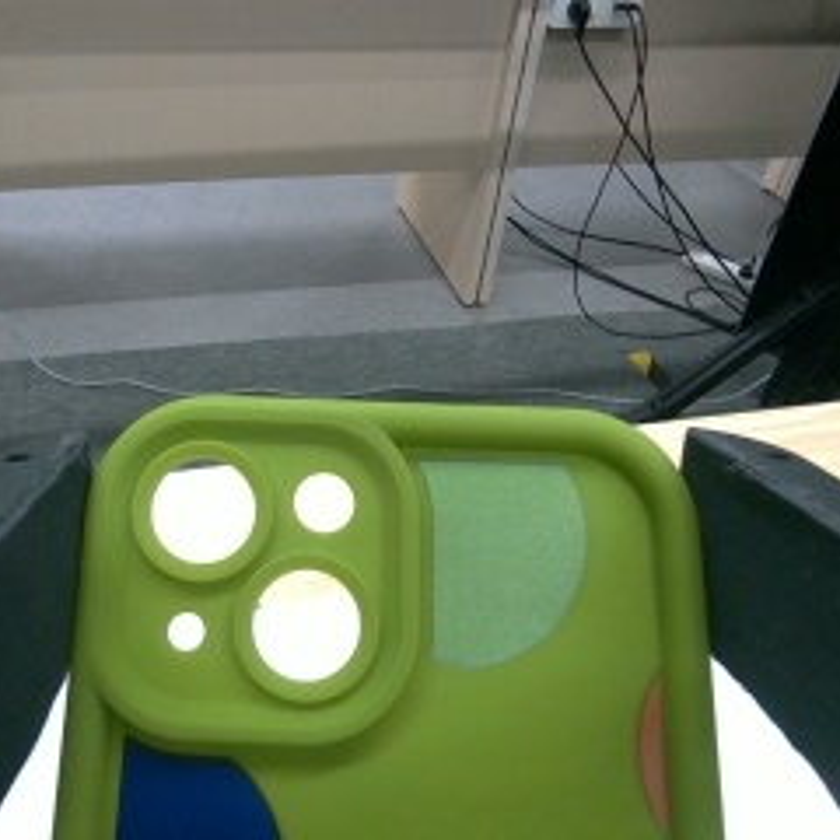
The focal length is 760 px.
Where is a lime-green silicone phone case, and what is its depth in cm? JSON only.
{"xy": [488, 708], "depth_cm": 8.8}
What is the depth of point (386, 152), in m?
1.48
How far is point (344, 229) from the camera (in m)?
1.99
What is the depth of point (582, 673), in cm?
8.9
